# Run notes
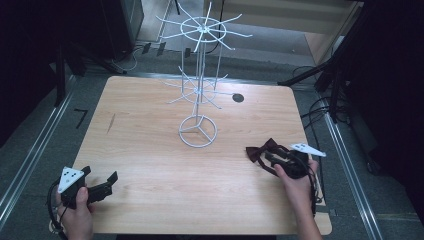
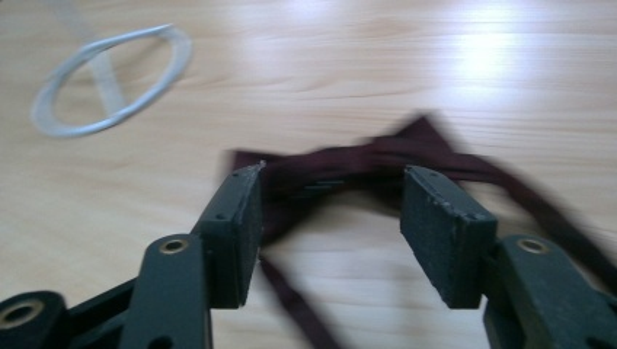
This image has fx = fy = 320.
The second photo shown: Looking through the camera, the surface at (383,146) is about sixteen centimetres away.
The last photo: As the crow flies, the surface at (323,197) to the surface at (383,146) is four centimetres.
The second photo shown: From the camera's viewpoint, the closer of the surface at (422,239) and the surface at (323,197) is the surface at (422,239).
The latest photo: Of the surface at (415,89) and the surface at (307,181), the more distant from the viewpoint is the surface at (415,89).
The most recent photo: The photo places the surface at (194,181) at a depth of nineteen centimetres.
